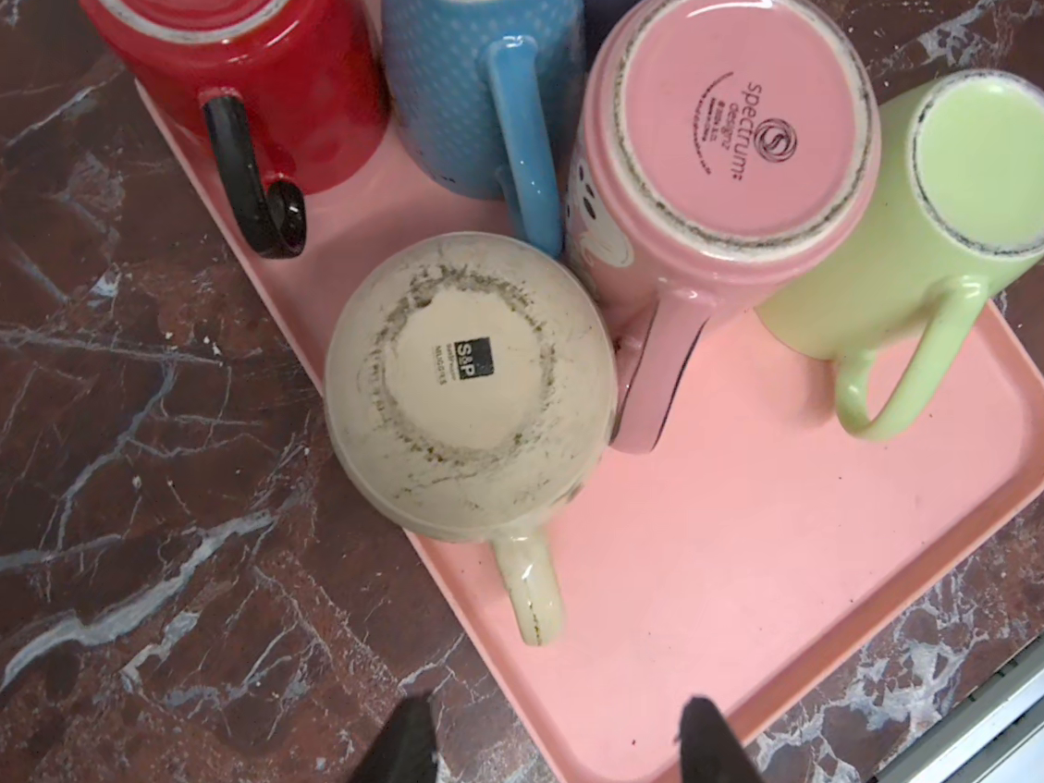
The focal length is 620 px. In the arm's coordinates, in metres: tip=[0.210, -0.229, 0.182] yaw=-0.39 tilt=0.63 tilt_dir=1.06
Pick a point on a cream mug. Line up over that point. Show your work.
Cream mug: pixel (469, 377)
Where the gripper would land: (529, 605)
Offset right in the picture ≈ -0.018 m
Offset up in the picture ≈ 0.066 m
Picture right, in the arm's axes = (cos(yaw), sin(yaw)) = (cos(-0.39), sin(-0.39)) = (0.925, -0.380)
Picture up, in the arm's axes = (-sin(yaw), cos(yaw)) = (0.380, 0.925)
Move = offset right × picture right + offset up × picture up = -0.018 × (0.925, -0.380) + 0.066 × (0.380, 0.925) = (0.008, 0.068) m
New position = tip + move = (0.210, -0.229) + (0.008, 0.068) = (0.218, -0.161) m
Distance to move = √(0.008² + 0.068²) = 0.068 m
Lined up to begin with (within 0.02 m)? 0.068 ≥ 0.02, so no
